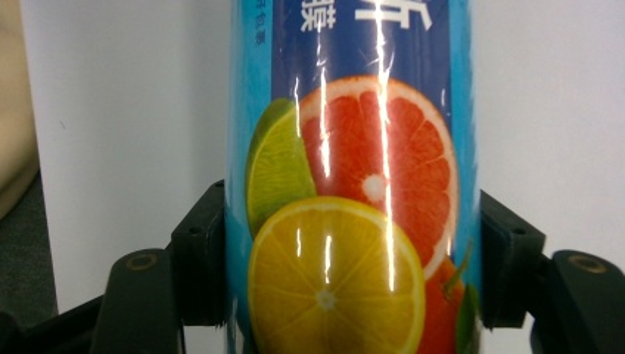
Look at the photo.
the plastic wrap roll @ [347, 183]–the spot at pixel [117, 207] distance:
17.1 cm
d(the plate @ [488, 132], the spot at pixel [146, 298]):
no plate in view
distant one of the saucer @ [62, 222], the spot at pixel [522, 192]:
no saucer in view
